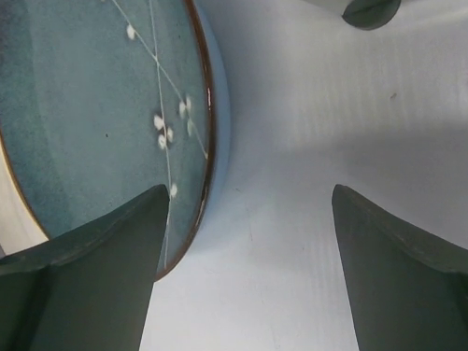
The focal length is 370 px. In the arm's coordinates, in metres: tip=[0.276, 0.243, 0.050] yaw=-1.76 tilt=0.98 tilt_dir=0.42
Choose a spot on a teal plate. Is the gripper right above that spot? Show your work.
Teal plate: at (92, 86)
Going straight down, the gripper lands at: (299, 184)
Error right in the image ≈ -0.123 m
Error up in the image ≈ 0.050 m
Image right, in the arm's axes = (cos(yaw), sin(yaw)) = (cos(-1.76), sin(-1.76)) = (-0.188, -0.982)
Image up, in the arm's axes = (-sin(yaw), cos(yaw)) = (0.982, -0.188)
Move = error right × image right + error up × image up = -0.123 × (-0.188, -0.982) + 0.050 × (0.982, -0.188) = (0.072, 0.111) m
Goal = tip + move = (0.276, 0.243) + (0.072, 0.111) = (0.348, 0.354) m
Length of the move = √(0.072² + 0.111²) = 0.132 m
Lined up (within 0.02 m)? 0.132 ≥ 0.02, so no
